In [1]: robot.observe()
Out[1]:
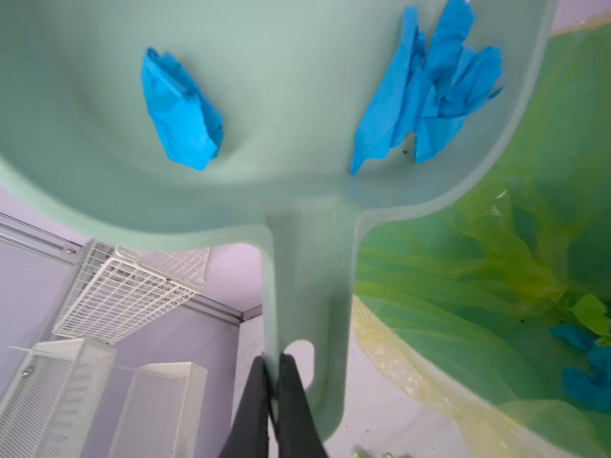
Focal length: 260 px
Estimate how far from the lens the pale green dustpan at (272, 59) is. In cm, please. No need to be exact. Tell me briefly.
Depth: 9 cm.
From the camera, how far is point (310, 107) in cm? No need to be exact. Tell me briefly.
Roughly 10 cm from the viewpoint.
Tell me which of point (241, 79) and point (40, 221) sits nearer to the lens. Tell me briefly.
Should be point (241, 79).
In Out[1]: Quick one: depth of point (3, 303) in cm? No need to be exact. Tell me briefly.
The camera is 37 cm from point (3, 303).
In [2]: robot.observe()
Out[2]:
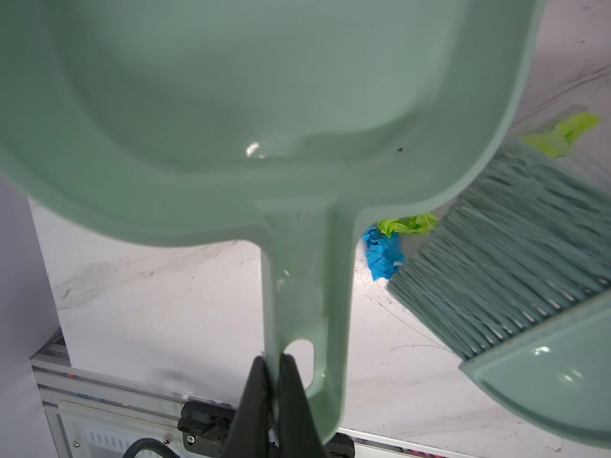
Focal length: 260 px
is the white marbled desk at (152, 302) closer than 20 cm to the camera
No
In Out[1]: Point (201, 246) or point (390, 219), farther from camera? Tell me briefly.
Point (390, 219), by depth.
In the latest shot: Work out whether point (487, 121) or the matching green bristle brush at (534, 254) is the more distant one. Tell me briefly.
My answer is the matching green bristle brush at (534, 254).
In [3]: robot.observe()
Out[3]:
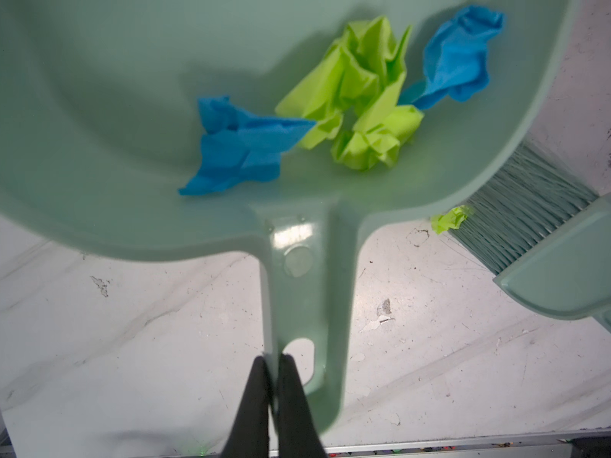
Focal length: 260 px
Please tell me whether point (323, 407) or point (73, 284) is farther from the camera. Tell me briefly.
I'd go with point (73, 284).
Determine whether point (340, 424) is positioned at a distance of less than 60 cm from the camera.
Yes
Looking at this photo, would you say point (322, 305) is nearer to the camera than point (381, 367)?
Yes
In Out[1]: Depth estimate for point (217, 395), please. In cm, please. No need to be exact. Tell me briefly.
Approximately 60 cm.
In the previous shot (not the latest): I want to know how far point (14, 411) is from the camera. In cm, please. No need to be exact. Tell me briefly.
It's about 29 cm away.
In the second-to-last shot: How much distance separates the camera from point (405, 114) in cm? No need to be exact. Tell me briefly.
About 10 cm from the camera.
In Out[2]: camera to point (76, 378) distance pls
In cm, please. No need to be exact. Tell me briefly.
30 cm.
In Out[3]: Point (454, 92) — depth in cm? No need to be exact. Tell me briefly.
Point (454, 92) sits about 9 cm away.
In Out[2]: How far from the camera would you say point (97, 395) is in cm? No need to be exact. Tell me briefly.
31 cm.
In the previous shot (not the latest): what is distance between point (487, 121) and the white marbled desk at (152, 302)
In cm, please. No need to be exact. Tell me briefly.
It comes to 29 cm.
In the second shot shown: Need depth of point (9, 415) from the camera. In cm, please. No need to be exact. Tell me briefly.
Its depth is about 28 cm.
